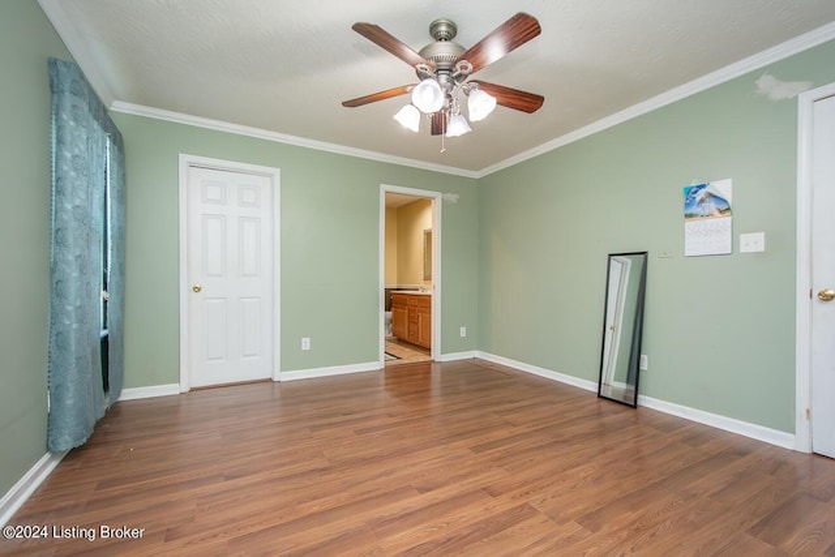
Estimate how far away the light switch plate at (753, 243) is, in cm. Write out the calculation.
Edges: (739, 242), (765, 242)
Actual size ≈ 17.2 cm
Size in the image = 765 - 739 = 26 px
Focal length ≈ 370 px
Depth = focal length * actual size / size in the image = 370 * 17.2 / 26 = 244.8 cm
